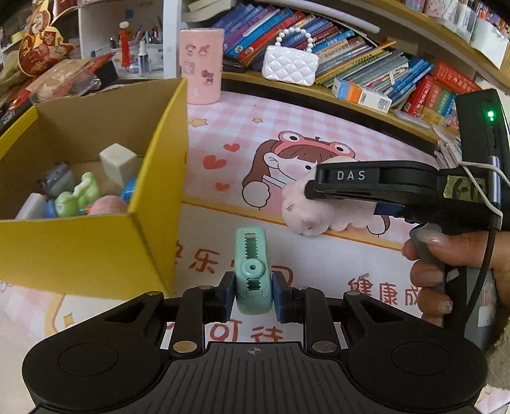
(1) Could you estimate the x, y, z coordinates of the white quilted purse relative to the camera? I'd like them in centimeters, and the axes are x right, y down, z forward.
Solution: (8.3, -36.5, 47.2)
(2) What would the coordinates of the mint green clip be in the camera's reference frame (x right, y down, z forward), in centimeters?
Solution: (-0.2, 2.2, 14.7)
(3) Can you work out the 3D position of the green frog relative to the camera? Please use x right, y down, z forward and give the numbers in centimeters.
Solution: (-19.8, -2.7, 21.1)
